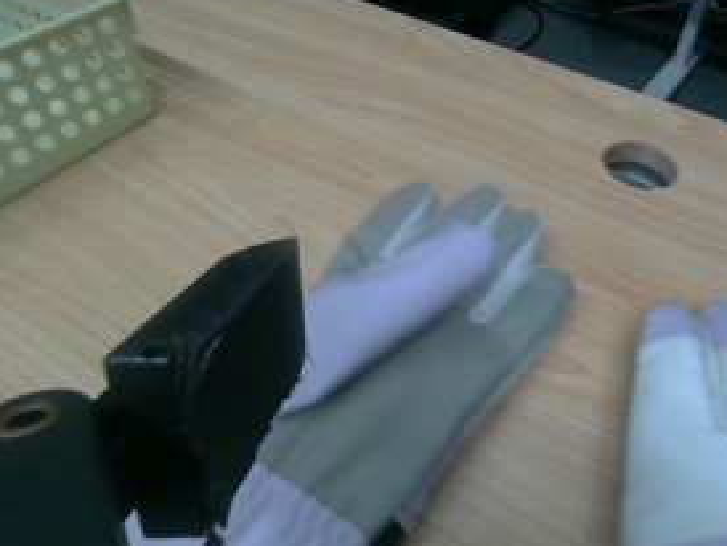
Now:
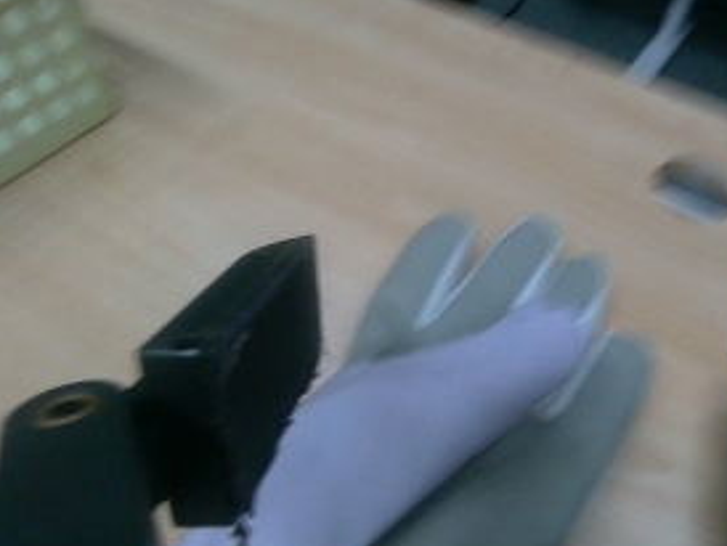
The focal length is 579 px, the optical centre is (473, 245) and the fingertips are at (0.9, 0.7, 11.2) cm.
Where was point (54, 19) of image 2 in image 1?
[112, 36]
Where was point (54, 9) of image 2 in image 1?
[112, 28]
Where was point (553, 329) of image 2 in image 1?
[472, 244]
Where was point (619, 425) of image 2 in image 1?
[538, 332]
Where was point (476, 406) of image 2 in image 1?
[407, 295]
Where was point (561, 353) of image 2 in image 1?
[477, 261]
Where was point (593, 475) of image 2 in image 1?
[509, 362]
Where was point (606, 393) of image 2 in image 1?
[528, 306]
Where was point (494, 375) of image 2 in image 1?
[422, 272]
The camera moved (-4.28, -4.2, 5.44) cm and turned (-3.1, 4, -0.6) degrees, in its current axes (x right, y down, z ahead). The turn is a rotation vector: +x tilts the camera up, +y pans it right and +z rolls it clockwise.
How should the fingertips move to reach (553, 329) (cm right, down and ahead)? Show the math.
Match in image 1: (472, 244)
Lens distortion: small
Without the rotation = (472, 244) rotated by (3.1, -4, 0.6) degrees = (432, 212)
Disparity in x = 432 - 553 = -121 px
Pixels from centre = 432 - 473 = -41 px
Depth = (focal length × move right - pixels from centre × move ahead) / disparity = (579 × (-4.28) - (-41) × 5.44) / (-121) = (-2478.12 - (-223.04)) / (-121) = -2255.08 / (-121) = 18.6 cm
Right of the camera = (x - centre x) × depth / focal length = (553 - 473) × 18.6 / 579 = 2.6 cm
Down from the camera = (y - centre y) × depth / focal length = (329 - 245) × 18.6 / 579 = 2.7 cm
Offset = (right, down, depth) - fingertips = (2.6, 2.7, 18.6) - (0.9, 0.7, 11.2) = (1.7, 2.0, 7.4) cm
Between the fingers? no
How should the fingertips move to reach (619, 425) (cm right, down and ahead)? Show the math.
Match in image 1: (538, 332)
Lens distortion: small
Without the rotation = (538, 332) rotated by (3.1, -4, 0.6) degrees = (496, 300)
Disparity in y = 300 - 425 = -125 px
Pixels from centre = 300 - 245 = 55 px
Depth = (focal length × move down - pixels from centre × move ahead) / disparity = (579 × (-4.2) - 55 × 5.44) / (-125) = (-2431.8 - 299.2) / (-125) = -2731 / (-125) = 21.8 cm
Right of the camera = (x - centre x) × depth / focal length = (619 - 473) × 21.8 / 579 = 5.5 cm
Down from the camera = (y - centre y) × depth / focal length = (425 - 245) × 21.8 / 579 = 6.8 cm
Offset = (right, down, depth) - fingertips = (5.5, 6.8, 21.8) - (0.9, 0.7, 11.2) = (4.6, 6.1, 10.6) cm
Between the fingers? no
